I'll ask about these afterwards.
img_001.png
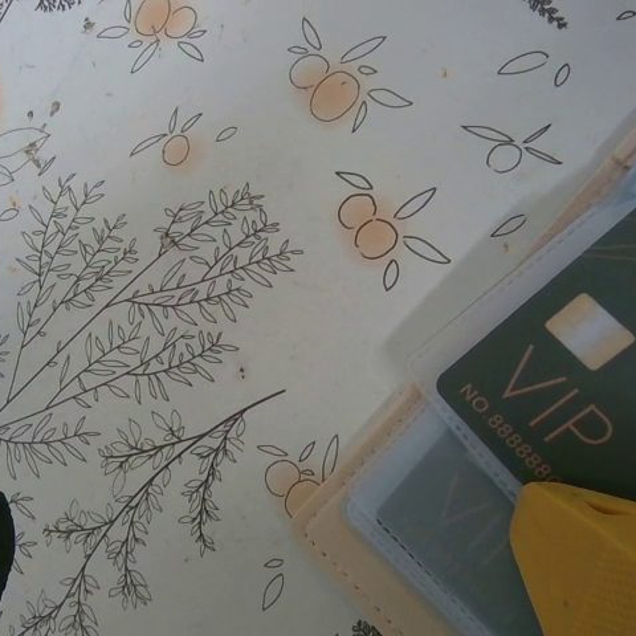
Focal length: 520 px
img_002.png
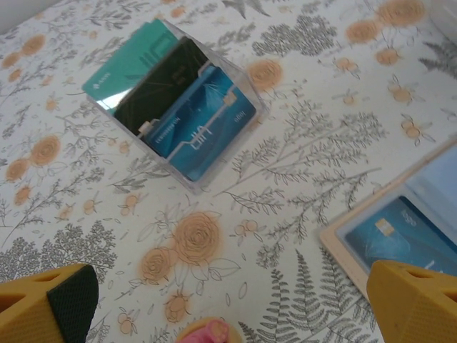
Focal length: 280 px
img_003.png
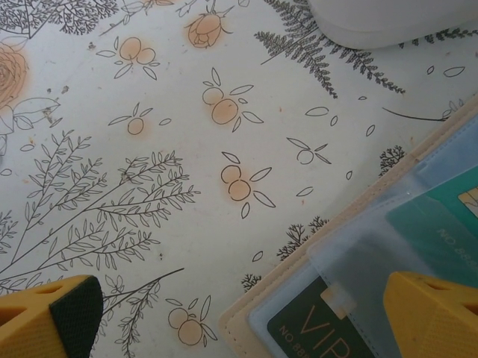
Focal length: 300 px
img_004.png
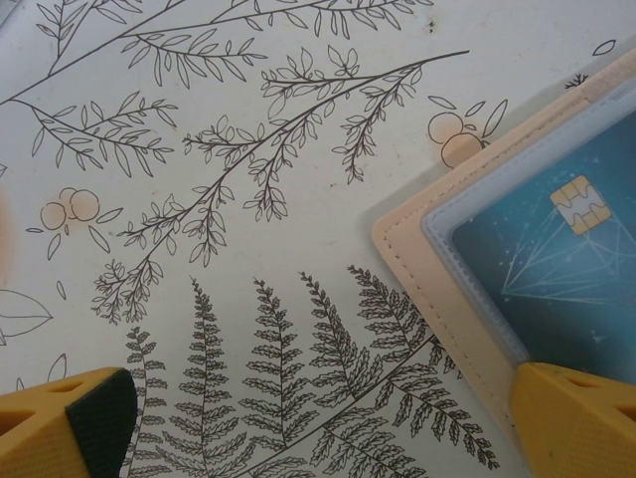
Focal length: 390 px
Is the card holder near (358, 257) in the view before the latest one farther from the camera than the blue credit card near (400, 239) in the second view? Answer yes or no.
no
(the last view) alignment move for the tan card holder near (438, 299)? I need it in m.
right: 0.029m, up: 0.016m
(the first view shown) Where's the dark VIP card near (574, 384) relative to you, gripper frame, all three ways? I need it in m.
right: 0.054m, up: 0.023m, forward: 0.006m
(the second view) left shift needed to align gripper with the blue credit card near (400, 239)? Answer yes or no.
no
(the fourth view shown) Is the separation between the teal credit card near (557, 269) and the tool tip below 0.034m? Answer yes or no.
no
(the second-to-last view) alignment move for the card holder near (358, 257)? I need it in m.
right: 0.042m, up: 0.002m
